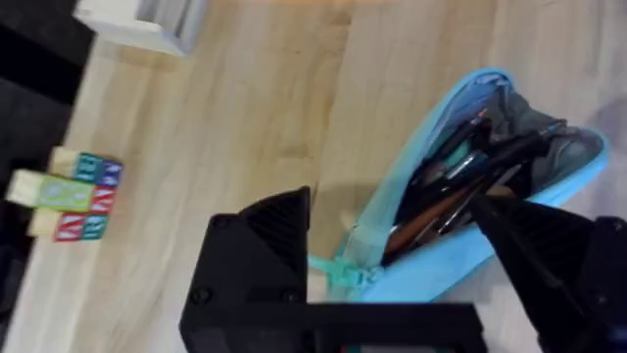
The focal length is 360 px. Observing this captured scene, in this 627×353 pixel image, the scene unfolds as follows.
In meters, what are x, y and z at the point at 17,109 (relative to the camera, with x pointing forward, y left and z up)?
(1.579, 1.300, 0.313)

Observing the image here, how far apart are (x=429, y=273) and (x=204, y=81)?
0.311 metres

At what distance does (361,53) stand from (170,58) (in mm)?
222

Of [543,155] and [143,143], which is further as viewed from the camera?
[143,143]

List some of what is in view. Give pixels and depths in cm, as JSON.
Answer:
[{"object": "bag", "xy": [460, 265], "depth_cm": 25.2}]

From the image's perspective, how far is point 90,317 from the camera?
385mm

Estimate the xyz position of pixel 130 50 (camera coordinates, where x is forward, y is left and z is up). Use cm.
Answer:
(43.2, 21.8, 15.7)

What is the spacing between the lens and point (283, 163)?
0.366m

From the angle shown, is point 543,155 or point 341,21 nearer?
point 543,155

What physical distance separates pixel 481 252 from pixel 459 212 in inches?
1.66

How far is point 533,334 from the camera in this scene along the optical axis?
11.48 inches

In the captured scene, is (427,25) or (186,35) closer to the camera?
(427,25)

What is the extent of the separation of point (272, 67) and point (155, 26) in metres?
0.127

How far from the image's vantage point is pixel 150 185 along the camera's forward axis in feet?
1.299

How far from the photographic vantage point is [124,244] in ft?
1.279

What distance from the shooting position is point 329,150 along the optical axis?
1.176ft

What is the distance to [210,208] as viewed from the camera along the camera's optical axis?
37.5 centimetres

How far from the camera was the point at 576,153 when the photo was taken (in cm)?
25.1
